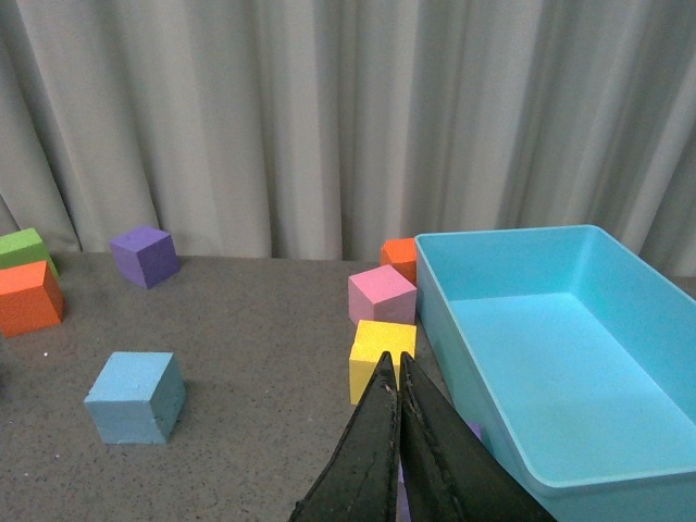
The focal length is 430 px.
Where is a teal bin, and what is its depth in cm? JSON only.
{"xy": [563, 342], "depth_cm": 50.8}
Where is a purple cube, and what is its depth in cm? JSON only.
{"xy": [144, 250], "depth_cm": 58.6}
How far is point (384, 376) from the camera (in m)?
0.09
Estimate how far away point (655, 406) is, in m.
0.43
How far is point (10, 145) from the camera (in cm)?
58.8
